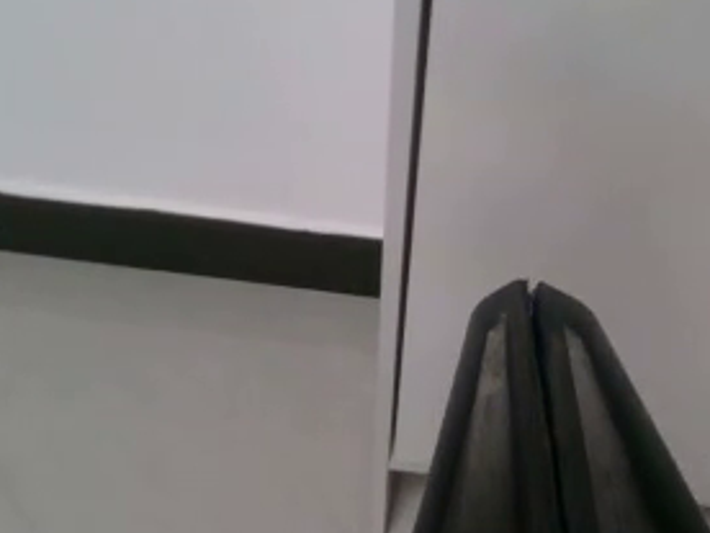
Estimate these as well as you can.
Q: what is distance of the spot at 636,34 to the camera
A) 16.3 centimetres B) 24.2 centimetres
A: B
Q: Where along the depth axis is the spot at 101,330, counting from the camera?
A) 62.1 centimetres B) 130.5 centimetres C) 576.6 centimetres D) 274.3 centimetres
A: A
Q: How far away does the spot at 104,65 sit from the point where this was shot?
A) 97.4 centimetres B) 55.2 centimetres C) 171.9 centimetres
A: B
